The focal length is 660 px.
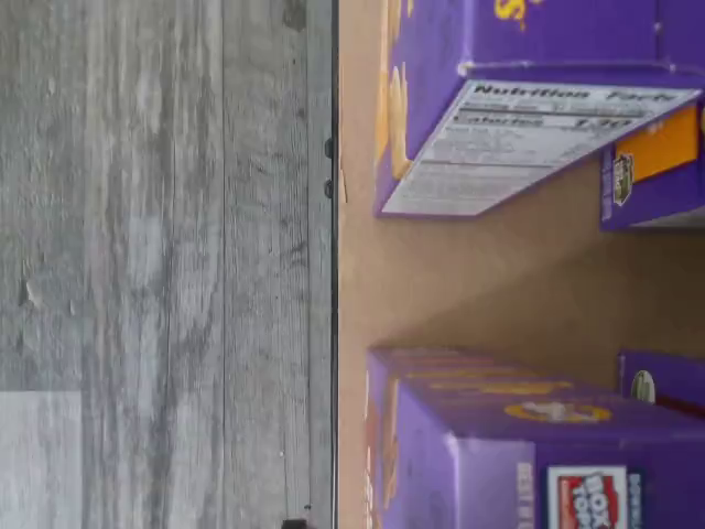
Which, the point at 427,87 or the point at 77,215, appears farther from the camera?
the point at 77,215

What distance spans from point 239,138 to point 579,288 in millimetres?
200

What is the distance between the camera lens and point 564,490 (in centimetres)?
10.4

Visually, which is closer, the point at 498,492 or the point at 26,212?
the point at 498,492

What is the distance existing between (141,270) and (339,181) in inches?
5.21

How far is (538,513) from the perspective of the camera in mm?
104

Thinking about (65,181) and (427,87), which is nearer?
(427,87)

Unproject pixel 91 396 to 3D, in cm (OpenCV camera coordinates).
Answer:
(-14.7, 6.5, 36.4)

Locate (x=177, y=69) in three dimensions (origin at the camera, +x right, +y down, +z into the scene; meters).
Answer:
(-0.103, -0.115, 0.373)

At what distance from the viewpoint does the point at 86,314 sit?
36.5cm

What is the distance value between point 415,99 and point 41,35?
0.297 metres

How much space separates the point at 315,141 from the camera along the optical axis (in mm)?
377

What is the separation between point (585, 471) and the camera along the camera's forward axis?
105 millimetres

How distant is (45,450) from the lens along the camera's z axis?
0.362 meters

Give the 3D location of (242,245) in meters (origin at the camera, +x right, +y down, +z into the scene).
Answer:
(-0.067, -0.018, 0.373)

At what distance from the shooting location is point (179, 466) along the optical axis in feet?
1.200

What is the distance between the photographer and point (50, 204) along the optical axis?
0.366m

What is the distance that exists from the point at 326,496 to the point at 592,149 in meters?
0.270

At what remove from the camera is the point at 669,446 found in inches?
4.19

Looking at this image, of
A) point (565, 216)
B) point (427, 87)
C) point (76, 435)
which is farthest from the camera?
point (76, 435)

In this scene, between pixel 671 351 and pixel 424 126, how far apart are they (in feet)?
0.709

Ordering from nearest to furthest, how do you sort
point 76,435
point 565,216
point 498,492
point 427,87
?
point 498,492
point 427,87
point 565,216
point 76,435
